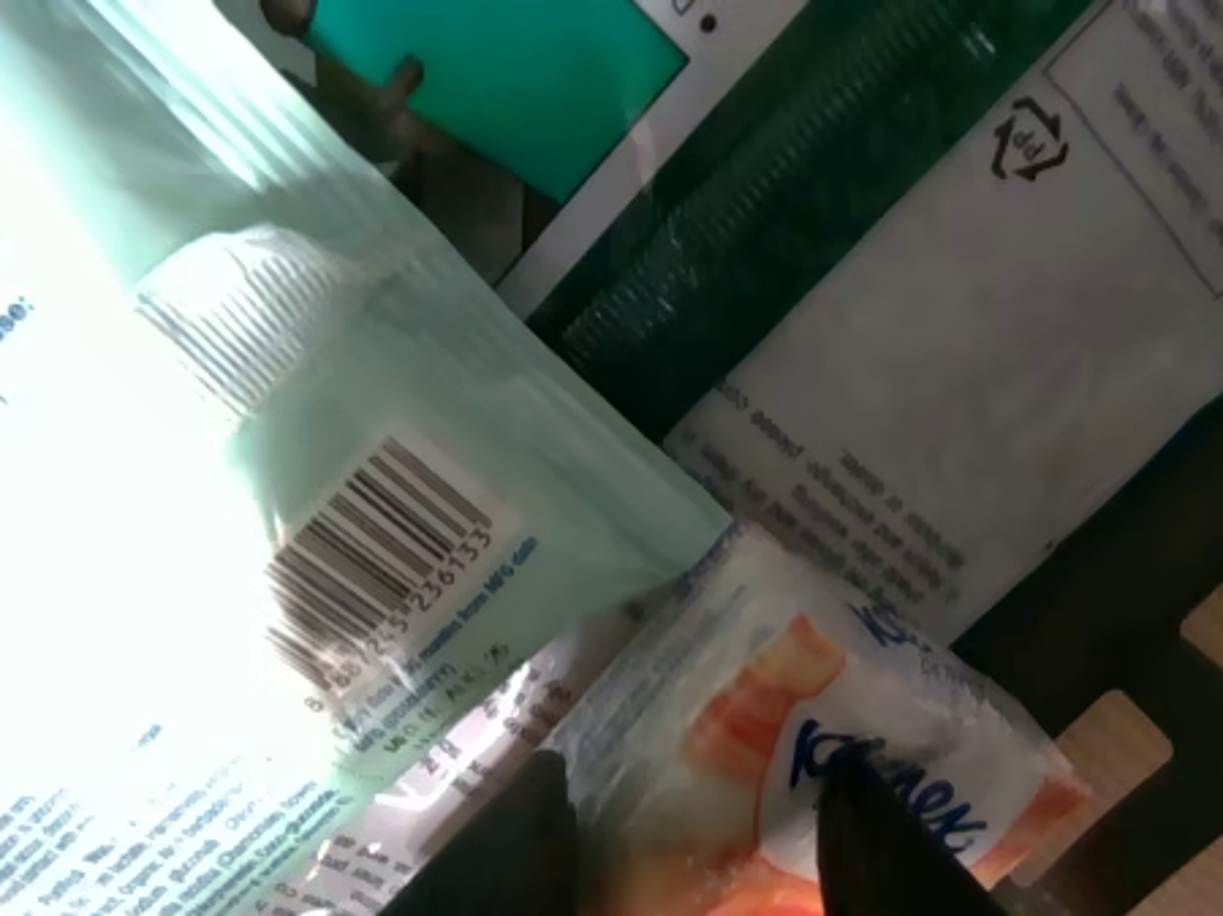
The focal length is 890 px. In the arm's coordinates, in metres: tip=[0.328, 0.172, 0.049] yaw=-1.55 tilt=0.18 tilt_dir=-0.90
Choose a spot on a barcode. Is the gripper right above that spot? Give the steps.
Barcode: at (376, 558)
Spot straight below the gripper: (685, 802)
Gap right in the image ≈ -0.029 m
Gap up in the image ≈ 0.030 m
Image right, in the arm's axes = (cos(yaw), sin(yaw)) = (cos(-1.55), sin(-1.55)) = (0.021, -1.000)
Image up, in the arm's axes = (-sin(yaw), cos(yaw)) = (1.000, 0.021)
Move = gap right × image right + gap up × image up = -0.029 × (0.021, -1.000) + 0.030 × (1.000, 0.021) = (0.029, 0.030) m
Goal = tip + move = (0.328, 0.172) + (0.029, 0.030) = (0.357, 0.202) m
Length of the move = √(0.029² + 0.030²) = 0.042 m
Lined up (within 0.02 m)? 0.042 ≥ 0.02, so no
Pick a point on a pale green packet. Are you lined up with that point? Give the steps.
Pale green packet: at (123, 534)
Spot straight below the gripper: (685, 802)
Gap right in the image ≈ -0.051 m
Gap up in the image ≈ 0.033 m
Image right, in the arm's axes = (cos(yaw), sin(yaw)) = (cos(-1.55), sin(-1.55)) = (0.021, -1.000)
Image up, in the arm's axes = (-sin(yaw), cos(yaw)) = (1.000, 0.021)
Move = gap right × image right + gap up × image up = -0.051 × (0.021, -1.000) + 0.033 × (1.000, 0.021) = (0.032, 0.052) m
Goal = tip + move = (0.328, 0.172) + (0.032, 0.052) = (0.360, 0.224) m
Length of the move = √(0.032² + 0.052²) = 0.061 m
Lined up (within 0.02 m)? 0.061 ≥ 0.02, so no
